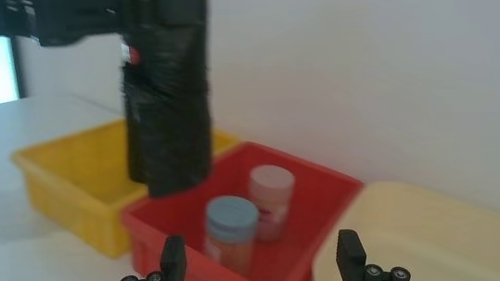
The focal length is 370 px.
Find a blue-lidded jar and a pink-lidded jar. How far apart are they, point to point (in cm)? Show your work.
Blue-lidded jar: at (232, 216), depth ≈ 34.0 cm
Pink-lidded jar: at (272, 182), depth ≈ 40.7 cm
Offset across the image ≈ 5.0 cm
Depth offset = 40.7 - 34.0 = 6.7 cm
Straight-line distance = √(offset across the image² + depth offset²) = √(5.0² + 6.7²) = 8.4 cm
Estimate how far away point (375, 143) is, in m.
0.496
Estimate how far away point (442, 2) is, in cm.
40.4
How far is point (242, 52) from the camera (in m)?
0.556
